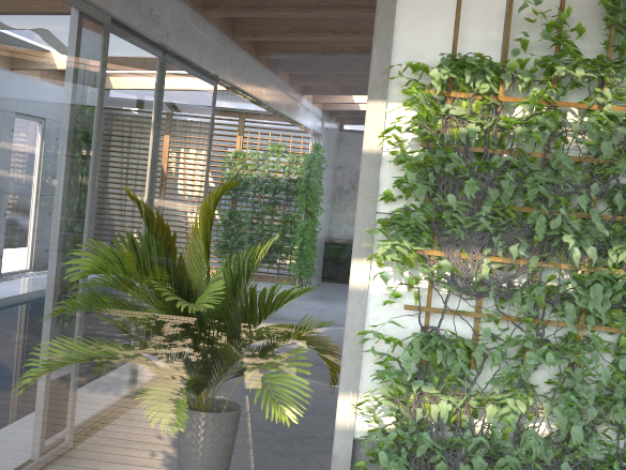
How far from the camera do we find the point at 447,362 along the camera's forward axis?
3.71 m

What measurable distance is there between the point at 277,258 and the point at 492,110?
107cm

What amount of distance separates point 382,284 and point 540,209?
0.69 meters

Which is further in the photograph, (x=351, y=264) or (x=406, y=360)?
(x=351, y=264)

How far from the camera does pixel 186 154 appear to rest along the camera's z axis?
4.01m

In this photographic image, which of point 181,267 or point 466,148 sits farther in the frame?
point 181,267

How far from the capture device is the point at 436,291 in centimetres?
388

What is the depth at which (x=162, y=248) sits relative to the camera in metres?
4.04

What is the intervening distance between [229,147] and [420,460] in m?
1.50

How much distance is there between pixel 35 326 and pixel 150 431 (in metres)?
0.67

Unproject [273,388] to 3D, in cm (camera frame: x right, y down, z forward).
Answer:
(-16, 64, 400)

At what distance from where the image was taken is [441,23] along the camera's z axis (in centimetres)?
384

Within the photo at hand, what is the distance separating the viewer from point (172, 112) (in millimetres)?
4015

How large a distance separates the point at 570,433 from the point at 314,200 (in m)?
1.38

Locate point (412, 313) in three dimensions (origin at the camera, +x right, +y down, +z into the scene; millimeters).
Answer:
(410, 321, 3893)

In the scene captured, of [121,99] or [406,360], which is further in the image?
[121,99]

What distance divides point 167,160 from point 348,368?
1157 mm

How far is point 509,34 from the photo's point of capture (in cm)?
368

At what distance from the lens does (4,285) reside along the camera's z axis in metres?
4.13

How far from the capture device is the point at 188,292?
159 inches

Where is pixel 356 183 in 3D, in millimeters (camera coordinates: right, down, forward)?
(183, -213, 3926)
